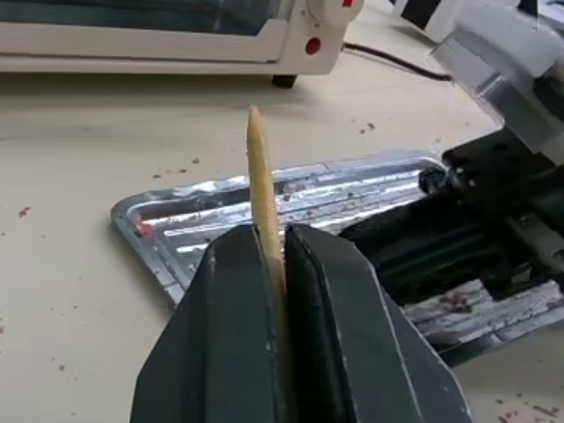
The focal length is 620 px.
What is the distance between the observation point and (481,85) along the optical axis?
0.22 meters

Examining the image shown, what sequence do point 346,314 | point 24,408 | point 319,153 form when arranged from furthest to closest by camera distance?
point 319,153
point 24,408
point 346,314

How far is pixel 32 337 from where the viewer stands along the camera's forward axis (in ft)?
0.67

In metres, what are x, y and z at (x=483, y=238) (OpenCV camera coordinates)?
(0.076, 0.010, 0.241)

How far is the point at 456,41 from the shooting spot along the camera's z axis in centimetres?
22.2

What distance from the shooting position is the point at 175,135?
367 mm

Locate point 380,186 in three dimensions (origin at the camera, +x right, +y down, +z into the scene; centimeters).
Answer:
(5.6, -1.4, 36.6)

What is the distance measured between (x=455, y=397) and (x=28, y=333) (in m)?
0.18

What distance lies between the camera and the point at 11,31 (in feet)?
1.08

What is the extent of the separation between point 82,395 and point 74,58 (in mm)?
231

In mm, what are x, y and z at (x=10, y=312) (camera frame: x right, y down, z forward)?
(-98, 37, 213)

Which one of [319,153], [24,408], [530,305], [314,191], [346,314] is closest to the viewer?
[346,314]

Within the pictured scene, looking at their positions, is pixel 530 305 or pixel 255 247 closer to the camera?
pixel 255 247

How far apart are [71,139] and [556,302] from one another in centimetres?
26.3

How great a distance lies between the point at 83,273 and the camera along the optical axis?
241 millimetres

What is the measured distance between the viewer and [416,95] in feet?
1.80

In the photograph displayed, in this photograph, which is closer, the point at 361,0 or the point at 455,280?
the point at 455,280

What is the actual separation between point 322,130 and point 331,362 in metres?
0.38

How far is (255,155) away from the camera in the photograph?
0.481 feet

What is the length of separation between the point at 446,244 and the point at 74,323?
0.14 metres

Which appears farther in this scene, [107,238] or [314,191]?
[314,191]

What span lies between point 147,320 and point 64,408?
51 millimetres

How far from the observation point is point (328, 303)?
0.238ft
